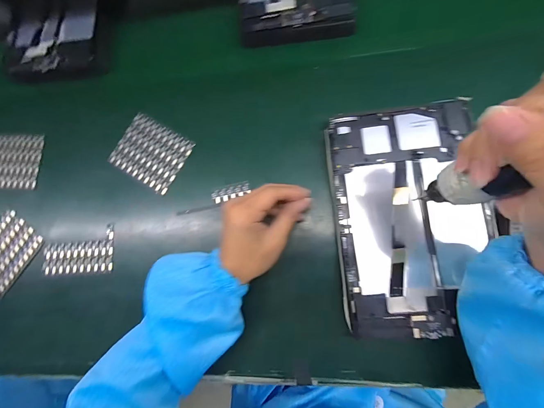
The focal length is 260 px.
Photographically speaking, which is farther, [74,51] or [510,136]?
[74,51]

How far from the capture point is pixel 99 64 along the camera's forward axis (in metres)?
0.37

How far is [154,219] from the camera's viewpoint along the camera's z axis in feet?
1.08

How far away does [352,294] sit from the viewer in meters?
0.27

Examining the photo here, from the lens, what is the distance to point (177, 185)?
337mm

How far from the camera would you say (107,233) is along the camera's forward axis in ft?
1.10

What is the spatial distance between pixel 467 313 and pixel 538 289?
0.242ft

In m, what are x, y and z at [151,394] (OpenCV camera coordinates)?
(-0.116, 0.183, 0.246)

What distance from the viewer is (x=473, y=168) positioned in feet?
0.49

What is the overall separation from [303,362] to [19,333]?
37.0cm

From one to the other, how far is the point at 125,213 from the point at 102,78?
8.11 inches

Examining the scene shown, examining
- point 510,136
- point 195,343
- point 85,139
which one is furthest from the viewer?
point 85,139

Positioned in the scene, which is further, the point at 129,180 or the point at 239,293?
the point at 129,180

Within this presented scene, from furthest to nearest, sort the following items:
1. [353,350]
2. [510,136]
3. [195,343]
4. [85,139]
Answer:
[85,139] → [353,350] → [195,343] → [510,136]

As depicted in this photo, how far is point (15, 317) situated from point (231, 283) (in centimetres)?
32.2

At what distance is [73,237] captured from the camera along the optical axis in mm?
340

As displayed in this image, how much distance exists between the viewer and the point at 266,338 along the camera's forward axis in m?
0.31

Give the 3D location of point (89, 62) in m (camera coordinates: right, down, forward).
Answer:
(-0.262, -0.204, 0.368)

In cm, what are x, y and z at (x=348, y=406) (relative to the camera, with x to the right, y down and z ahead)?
(9.8, 25.9, 32.7)

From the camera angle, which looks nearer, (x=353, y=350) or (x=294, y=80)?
(x=353, y=350)

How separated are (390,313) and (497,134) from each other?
20.4cm

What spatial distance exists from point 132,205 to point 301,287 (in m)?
0.24

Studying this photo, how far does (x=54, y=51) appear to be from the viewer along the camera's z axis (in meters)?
0.37
